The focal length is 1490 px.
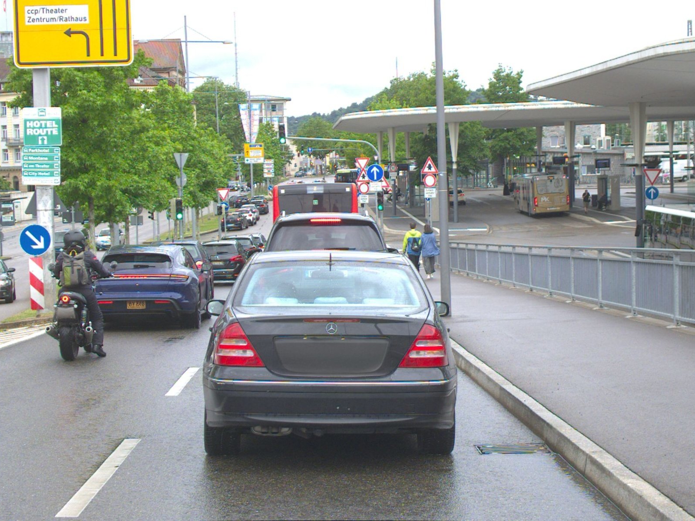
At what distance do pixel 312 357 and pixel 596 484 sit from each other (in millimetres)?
1893

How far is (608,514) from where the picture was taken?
844 cm

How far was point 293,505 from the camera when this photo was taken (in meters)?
8.62

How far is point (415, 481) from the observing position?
367 inches

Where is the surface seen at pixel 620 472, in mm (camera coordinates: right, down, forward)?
(1588, 1224, 8674)

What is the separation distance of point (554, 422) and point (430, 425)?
200 centimetres

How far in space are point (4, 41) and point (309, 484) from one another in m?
21.4

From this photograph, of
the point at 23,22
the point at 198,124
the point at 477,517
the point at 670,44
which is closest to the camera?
the point at 477,517

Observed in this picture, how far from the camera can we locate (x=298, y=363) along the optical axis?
8926 mm

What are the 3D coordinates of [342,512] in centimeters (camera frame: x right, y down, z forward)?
(-2, 139, 826)

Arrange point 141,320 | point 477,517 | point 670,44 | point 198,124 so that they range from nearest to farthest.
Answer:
point 477,517, point 141,320, point 670,44, point 198,124

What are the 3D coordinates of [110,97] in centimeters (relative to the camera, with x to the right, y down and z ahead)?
(-607, -413, 3796)

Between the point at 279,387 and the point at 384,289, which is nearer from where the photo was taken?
the point at 279,387

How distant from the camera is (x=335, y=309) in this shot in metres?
9.95

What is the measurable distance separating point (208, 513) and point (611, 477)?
240 cm

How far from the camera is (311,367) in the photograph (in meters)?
9.24

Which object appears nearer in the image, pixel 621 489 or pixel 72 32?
pixel 621 489

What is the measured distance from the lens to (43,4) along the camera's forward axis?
94.7 feet

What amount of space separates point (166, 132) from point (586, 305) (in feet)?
110

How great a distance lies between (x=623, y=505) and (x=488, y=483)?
1.18 m

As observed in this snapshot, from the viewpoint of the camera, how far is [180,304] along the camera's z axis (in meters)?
23.5

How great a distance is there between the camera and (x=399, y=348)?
9.20 meters

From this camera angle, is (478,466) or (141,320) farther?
(141,320)
